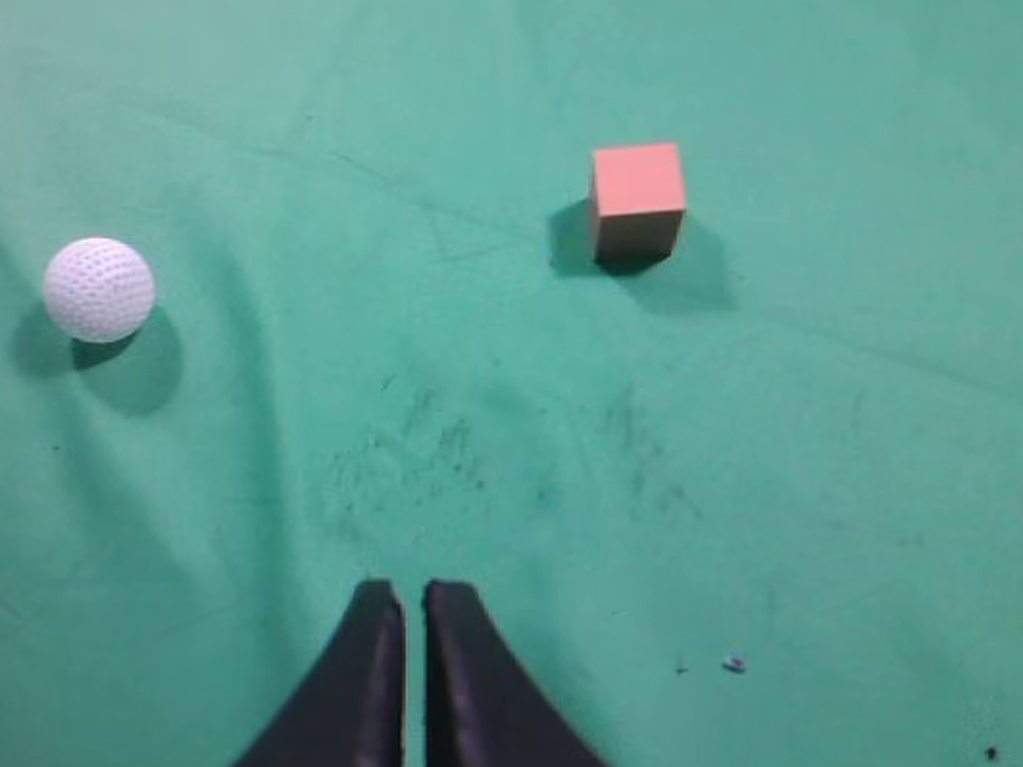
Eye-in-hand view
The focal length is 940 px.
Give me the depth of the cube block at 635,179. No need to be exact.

355mm.

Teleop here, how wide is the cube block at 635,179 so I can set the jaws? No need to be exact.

34mm.

